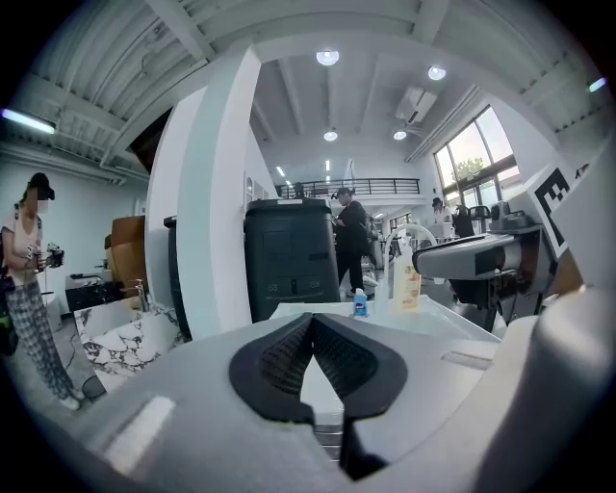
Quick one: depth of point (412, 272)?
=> About 488 mm from the camera.
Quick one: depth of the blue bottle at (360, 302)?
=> About 539 mm from the camera.
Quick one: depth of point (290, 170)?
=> About 5823 mm from the camera.
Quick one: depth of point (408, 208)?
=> About 5792 mm from the camera.
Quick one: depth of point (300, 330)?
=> About 85 mm from the camera.
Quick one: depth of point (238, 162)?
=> About 645 mm from the camera.
